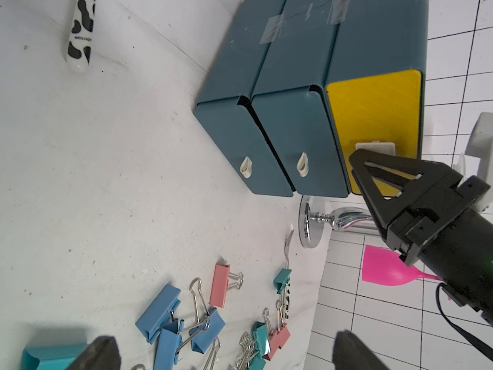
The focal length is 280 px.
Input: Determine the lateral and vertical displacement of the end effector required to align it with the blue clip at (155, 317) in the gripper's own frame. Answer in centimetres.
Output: left 6.3 centimetres and down 15.1 centimetres
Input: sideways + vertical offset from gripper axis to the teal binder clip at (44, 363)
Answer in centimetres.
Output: left 11.8 centimetres and down 9.8 centimetres
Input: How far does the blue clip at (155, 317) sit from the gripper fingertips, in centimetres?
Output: about 21.1 centimetres
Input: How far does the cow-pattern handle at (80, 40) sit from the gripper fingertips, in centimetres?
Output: about 21.6 centimetres
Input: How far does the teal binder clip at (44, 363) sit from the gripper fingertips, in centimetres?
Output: about 16.3 centimetres
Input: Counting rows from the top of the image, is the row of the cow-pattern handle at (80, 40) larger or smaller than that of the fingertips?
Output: smaller
